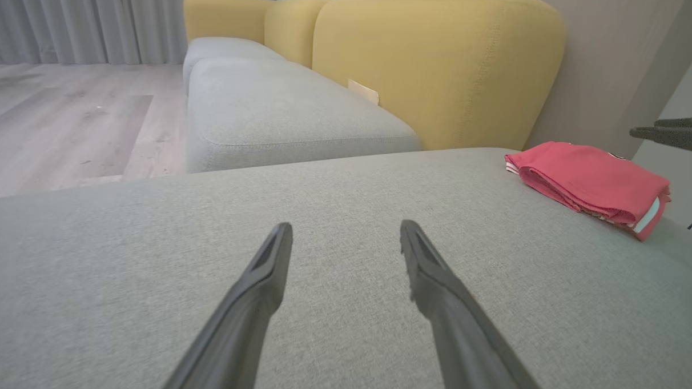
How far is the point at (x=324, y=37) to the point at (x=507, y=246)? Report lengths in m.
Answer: 1.38
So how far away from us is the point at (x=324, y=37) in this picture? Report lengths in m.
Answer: 1.36
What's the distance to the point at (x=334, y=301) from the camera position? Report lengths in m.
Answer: 0.20
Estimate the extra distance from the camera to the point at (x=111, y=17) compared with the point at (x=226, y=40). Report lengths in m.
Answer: 0.56
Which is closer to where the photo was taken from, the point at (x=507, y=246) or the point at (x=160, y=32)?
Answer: point at (x=507, y=246)
